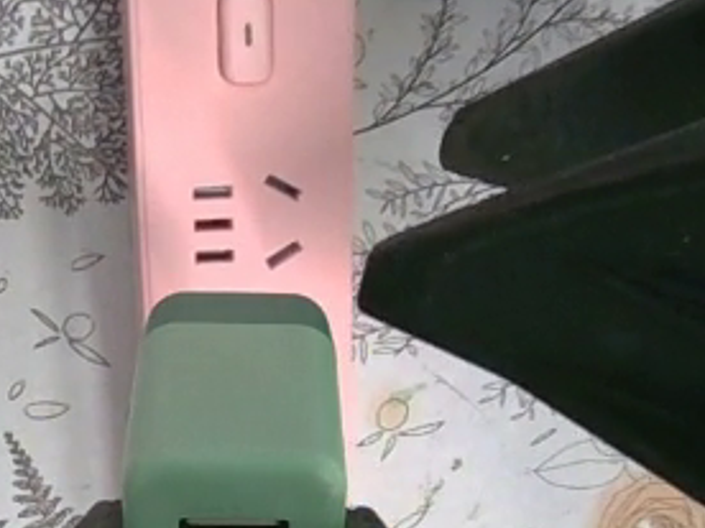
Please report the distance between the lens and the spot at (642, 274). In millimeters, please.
159 millimetres

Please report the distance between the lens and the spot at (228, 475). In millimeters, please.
119 millimetres

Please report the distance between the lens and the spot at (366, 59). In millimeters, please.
252 millimetres

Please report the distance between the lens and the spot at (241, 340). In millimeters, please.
143 millimetres

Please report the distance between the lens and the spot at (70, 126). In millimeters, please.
235 millimetres

